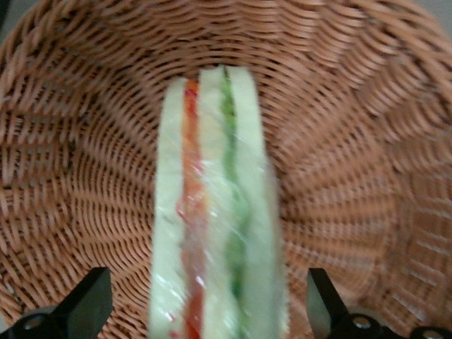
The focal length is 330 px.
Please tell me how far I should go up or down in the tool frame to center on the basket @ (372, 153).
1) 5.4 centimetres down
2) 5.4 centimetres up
2) 5.4 centimetres up
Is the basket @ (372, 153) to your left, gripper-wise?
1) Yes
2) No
2) No
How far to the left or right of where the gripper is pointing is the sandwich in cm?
0.4 centimetres right.
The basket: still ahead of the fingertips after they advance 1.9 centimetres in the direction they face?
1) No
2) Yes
2) Yes
